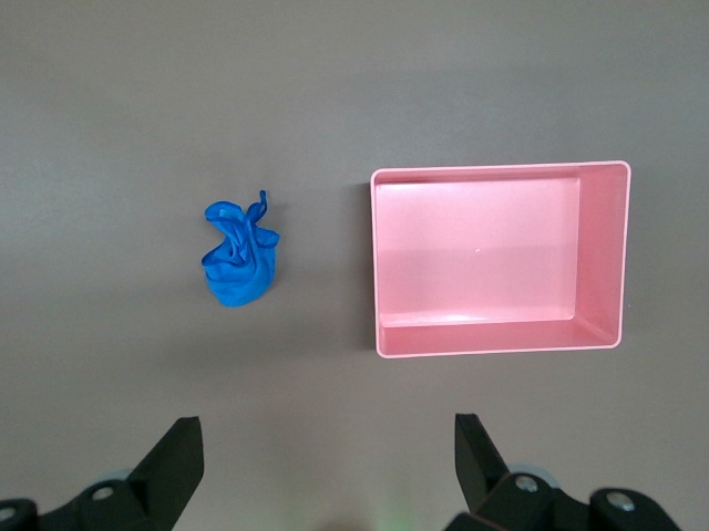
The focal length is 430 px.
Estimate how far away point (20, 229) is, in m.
0.626
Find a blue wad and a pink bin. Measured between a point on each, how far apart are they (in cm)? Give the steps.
Blue wad: pixel (239, 268), depth ≈ 60.0 cm
Pink bin: pixel (501, 259), depth ≈ 63.7 cm
Offset across the image ≈ 37.9 cm
Depth offset = 63.7 - 60.0 = 3.7 cm
Straight-line distance = sqrt(offset across the image^2 + depth offset^2) = sqrt(37.9^2 + 3.7^2) = 38.1 cm
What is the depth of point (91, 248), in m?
0.632
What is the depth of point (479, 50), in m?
0.590
